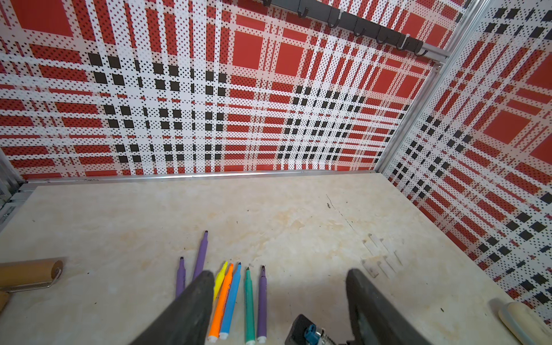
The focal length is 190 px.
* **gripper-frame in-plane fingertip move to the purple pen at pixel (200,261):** 0.159 m left, 0.242 m down
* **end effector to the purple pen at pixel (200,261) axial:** 0.209 m
